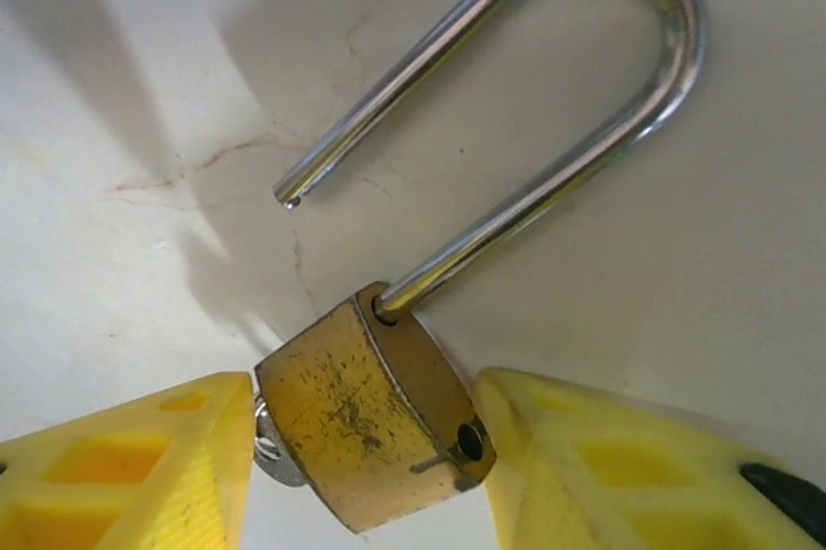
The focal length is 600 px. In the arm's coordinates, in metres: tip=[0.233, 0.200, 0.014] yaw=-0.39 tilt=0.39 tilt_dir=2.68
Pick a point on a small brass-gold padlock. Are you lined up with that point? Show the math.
Small brass-gold padlock: at (371, 409)
Where the gripper would land: (374, 401)
Offset right in the picture: about 0.003 m
Offset up in the picture: about 0.008 m
Picture right, in the arm's axes = (cos(yaw), sin(yaw)) = (cos(-0.39), sin(-0.39)) = (0.925, -0.380)
Picture up, in the arm's axes = (-sin(yaw), cos(yaw)) = (0.380, 0.925)
Move = offset right * picture right + offset up * picture up = 0.003 * (0.925, -0.380) + 0.008 * (0.380, 0.925) = (0.006, 0.006) m
Goal = tip + move = (0.233, 0.200) + (0.006, 0.006) = (0.239, 0.206) m
Length of the move = sqrt(0.006^2 + 0.006^2) = 0.008 m
Lined up (within 0.02 m)? 0.008 < 0.02, so yes
